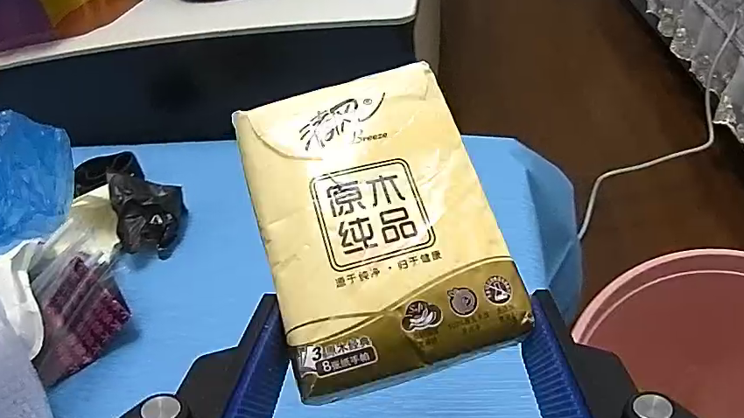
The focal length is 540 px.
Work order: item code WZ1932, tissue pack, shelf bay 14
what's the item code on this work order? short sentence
The item code is WZ1932.
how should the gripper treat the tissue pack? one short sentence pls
Grip it gently by the sides, since the soft pack can crush or tear.
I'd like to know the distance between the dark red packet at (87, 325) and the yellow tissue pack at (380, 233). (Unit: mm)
around 249 mm
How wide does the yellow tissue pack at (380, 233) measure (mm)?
around 50 mm
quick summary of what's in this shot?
A gripper is around a yellow pack of tissues above a blue surface, with some plastic bags on the left and a pink tub on the right.
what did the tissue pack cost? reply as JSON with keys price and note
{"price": null, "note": "can't tell the cost from the photo"}
